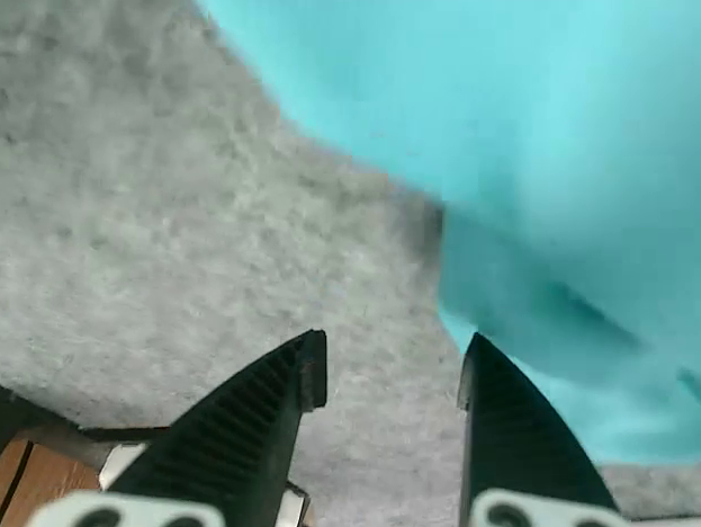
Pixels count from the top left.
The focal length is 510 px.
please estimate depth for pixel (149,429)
The depth is 24.6 centimeters.

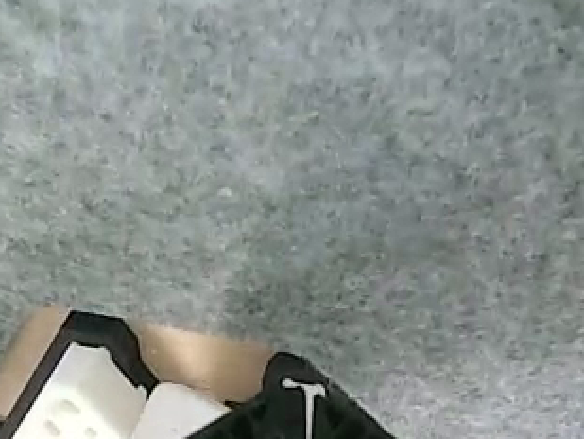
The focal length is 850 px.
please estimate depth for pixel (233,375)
The depth is 21.9 centimeters.

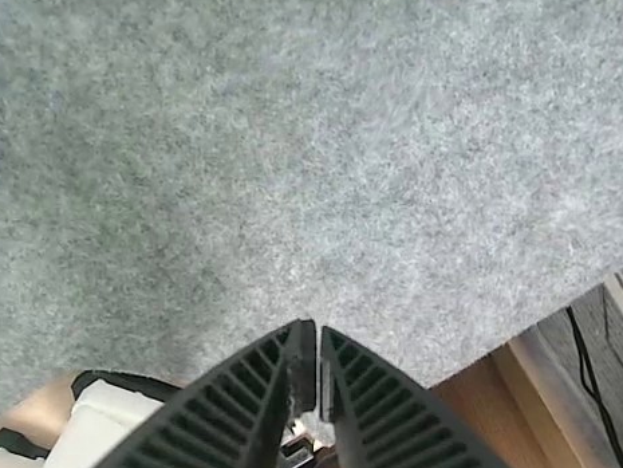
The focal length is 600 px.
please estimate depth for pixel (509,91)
The depth is 21.8 centimeters.

